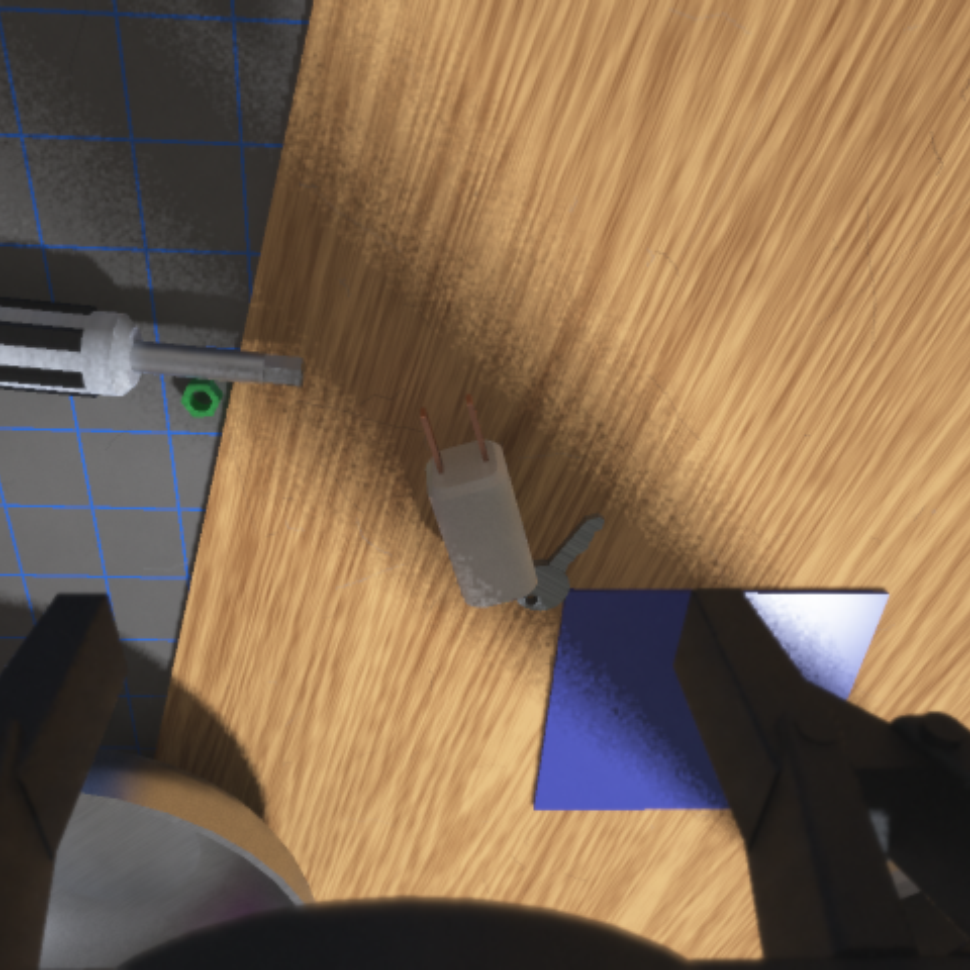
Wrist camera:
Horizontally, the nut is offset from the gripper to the left.
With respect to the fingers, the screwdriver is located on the left.
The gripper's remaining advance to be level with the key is 11 centimeters.
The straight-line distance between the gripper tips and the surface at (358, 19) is 14 centimeters.
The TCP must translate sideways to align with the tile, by 8 centimeters right.
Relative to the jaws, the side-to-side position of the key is 5 centimeters right.
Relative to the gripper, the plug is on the right.
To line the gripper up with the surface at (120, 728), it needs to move 10 centimeters left.
